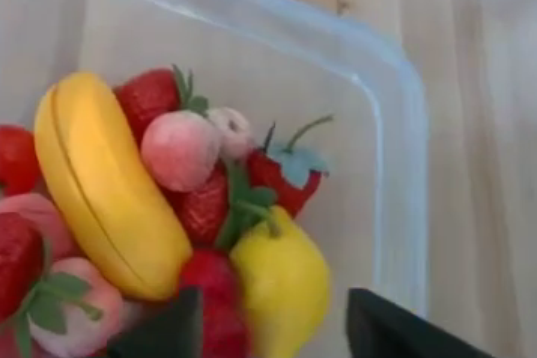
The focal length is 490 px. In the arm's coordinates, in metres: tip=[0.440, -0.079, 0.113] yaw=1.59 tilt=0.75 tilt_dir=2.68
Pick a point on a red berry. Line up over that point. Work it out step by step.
Red berry: pixel (220, 309)
Going straight down, the gripper lands at: (160, 339)
Error right in the image: about 0.007 m
Error up in the image: about 0.007 m
Image right, in the arm's axes = (cos(yaw), sin(yaw)) = (cos(1.59), sin(1.59)) = (-0.019, 1.000)
Image up, in the arm's axes = (-sin(yaw), cos(yaw)) = (-1.000, -0.019)
Move = error right * image right + error up * image up = 0.007 * (-0.019, 1.000) + 0.007 * (-1.000, -0.019) = (-0.007, 0.007) m
Goal = tip + move = (0.440, -0.079) + (-0.007, 0.007) = (0.433, -0.072) m
Length of the move = sqrt((-0.007)^2 + 0.007^2) = 0.010 m
Lined up before the move (within 0.02 m)? 0.010 < 0.02, so yes
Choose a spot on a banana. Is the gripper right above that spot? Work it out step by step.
Banana: pixel (104, 179)
Going straight down, the gripper lands at: (160, 339)
Error right in the image: about -0.033 m
Error up in the image: about 0.047 m
Image right, in the arm's axes = (cos(yaw), sin(yaw)) = (cos(1.59), sin(1.59)) = (-0.019, 1.000)
Image up, in the arm's axes = (-sin(yaw), cos(yaw)) = (-1.000, -0.019)
Move = error right * image right + error up * image up = -0.033 * (-0.019, 1.000) + 0.047 * (-1.000, -0.019) = (-0.046, -0.034) m
Goal = tip + move = (0.440, -0.079) + (-0.046, -0.034) = (0.394, -0.113) m
Length of the move = sqrt((-0.046)^2 + (-0.034)^2) = 0.057 m
Lined up (within 0.02 m)? 0.057 >= 0.02, so no
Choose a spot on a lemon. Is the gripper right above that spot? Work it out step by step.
Lemon: pixel (283, 282)
Going straight down, the gripper lands at: (160, 339)
Error right in the image: about 0.033 m
Error up in the image: about 0.018 m
Image right, in the arm's axes = (cos(yaw), sin(yaw)) = (cos(1.59), sin(1.59)) = (-0.019, 1.000)
Image up, in the arm's axes = (-sin(yaw), cos(yaw)) = (-1.000, -0.019)
Move = error right * image right + error up * image up = 0.033 * (-0.019, 1.000) + 0.018 * (-1.000, -0.019) = (-0.019, 0.033) m
Goal = tip + move = (0.440, -0.079) + (-0.019, 0.033) = (0.421, -0.046) m
Length of the move = sqrt((-0.019)^2 + 0.033^2) = 0.038 m
Lined up (within 0.02 m)? 0.038 >= 0.02, so no
